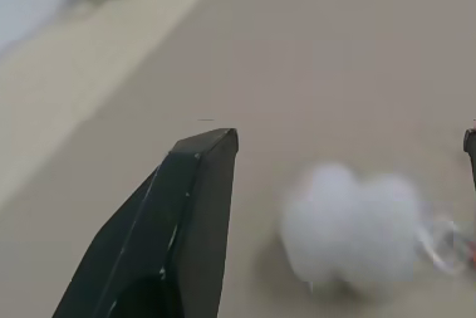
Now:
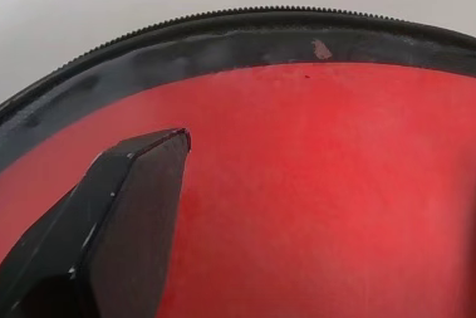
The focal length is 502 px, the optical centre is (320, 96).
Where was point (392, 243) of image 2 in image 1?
out of view
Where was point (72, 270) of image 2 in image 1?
on the gripper
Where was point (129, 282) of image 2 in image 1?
on the gripper
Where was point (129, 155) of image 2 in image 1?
on the gripper
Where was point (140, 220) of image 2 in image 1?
on the gripper
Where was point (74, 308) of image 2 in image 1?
on the gripper
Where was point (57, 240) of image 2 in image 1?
on the gripper
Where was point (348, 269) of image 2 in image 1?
out of view
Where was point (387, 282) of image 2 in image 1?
out of view
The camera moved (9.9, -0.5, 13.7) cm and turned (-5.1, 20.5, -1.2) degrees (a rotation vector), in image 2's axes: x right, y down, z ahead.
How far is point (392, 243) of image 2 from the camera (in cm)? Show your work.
Same point in image 1: out of view, so can't triangulate
Depth by eye ≈ 9.9 cm
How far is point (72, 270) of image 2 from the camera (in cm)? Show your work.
Same point in image 1: it moves with the camera, so can't triangulate
Depth by eye ≈ 5.8 cm
